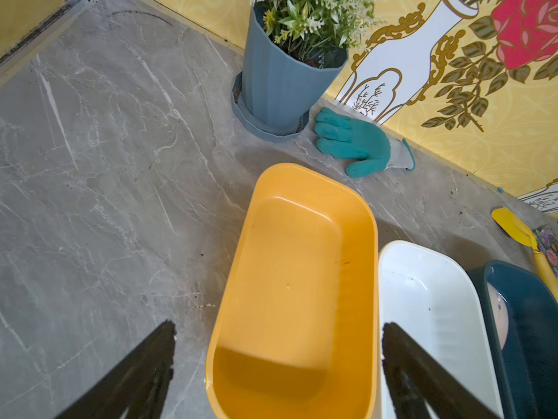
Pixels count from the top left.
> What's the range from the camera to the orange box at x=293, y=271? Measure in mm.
303
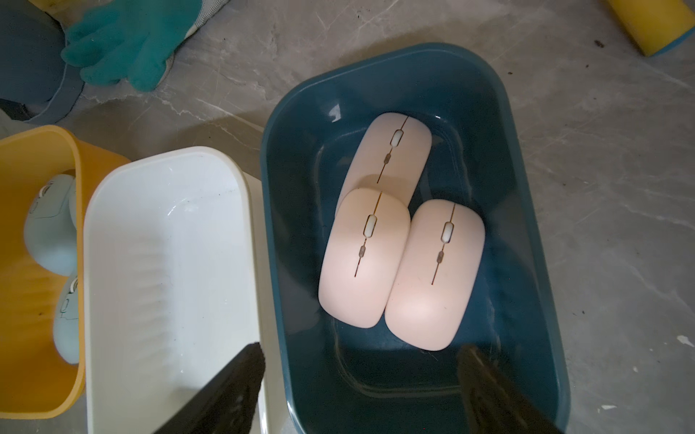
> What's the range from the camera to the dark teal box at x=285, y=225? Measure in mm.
183
